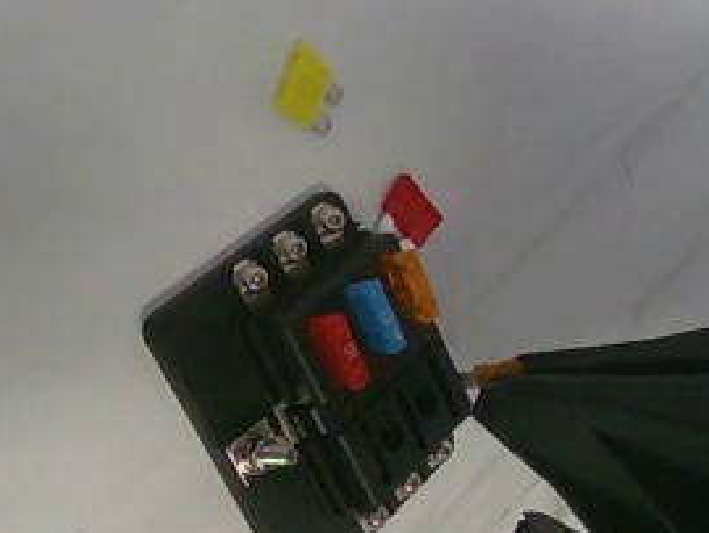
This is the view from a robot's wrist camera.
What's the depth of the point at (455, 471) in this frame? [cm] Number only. 30.7
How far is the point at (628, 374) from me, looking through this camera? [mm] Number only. 236
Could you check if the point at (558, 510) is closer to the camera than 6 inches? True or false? false
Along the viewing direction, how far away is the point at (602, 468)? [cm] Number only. 22.9
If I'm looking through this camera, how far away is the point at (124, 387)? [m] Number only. 0.235
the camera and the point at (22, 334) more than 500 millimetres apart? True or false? false
